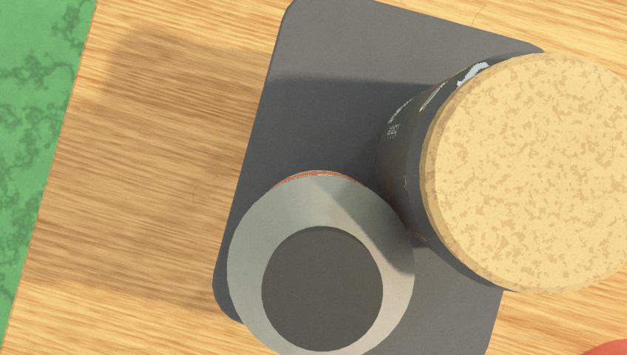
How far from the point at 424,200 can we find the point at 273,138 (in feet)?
0.435

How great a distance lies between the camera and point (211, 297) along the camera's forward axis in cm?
55.3

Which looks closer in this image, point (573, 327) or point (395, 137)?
point (395, 137)

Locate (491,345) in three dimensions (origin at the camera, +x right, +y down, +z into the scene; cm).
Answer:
(11.6, 10.9, 55.4)

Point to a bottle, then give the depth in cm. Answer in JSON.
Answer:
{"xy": [320, 266], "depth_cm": 20.9}

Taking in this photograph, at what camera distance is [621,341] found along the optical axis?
1.799 ft

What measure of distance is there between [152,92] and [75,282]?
0.437ft

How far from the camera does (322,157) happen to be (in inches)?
13.05

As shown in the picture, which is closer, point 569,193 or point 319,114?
point 569,193

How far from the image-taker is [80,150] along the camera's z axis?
0.550 m

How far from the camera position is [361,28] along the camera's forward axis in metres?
0.330

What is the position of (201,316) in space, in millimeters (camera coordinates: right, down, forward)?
(-73, 90, 553)

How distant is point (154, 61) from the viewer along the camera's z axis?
549 mm

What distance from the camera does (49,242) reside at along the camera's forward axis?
0.552 metres

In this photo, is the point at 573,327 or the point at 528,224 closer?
the point at 528,224

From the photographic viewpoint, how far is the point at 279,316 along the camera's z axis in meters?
0.209

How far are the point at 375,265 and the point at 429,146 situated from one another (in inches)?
1.30

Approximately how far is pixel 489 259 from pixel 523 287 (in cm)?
1.0
